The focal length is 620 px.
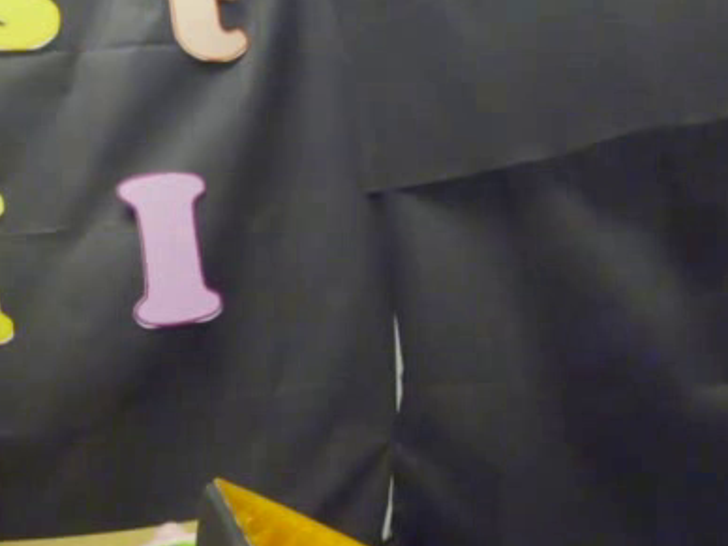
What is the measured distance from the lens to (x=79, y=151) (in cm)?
92.8

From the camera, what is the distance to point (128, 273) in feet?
3.12

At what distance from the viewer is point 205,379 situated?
1.00 meters

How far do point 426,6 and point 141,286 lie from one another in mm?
761

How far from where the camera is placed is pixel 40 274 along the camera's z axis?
0.87 m

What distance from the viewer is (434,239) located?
1086mm

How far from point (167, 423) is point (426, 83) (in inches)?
31.78

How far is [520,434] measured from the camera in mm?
957

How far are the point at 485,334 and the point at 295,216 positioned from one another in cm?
41.5

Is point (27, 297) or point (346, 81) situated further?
point (346, 81)

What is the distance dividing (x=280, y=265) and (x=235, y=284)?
9.3 centimetres

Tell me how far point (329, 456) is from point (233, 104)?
764 mm

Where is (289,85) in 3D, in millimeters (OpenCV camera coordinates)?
(-122, -410, 1133)

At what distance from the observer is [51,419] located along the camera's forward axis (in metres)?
0.86

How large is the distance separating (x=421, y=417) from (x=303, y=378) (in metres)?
0.25

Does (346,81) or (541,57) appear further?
(346,81)

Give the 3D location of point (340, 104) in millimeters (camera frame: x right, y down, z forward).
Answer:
(-27, -368, 1162)

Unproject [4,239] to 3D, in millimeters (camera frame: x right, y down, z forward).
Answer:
(-571, -63, 838)

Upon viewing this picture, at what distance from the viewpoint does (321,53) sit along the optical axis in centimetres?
116.0

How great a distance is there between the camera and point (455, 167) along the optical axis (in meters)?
1.02
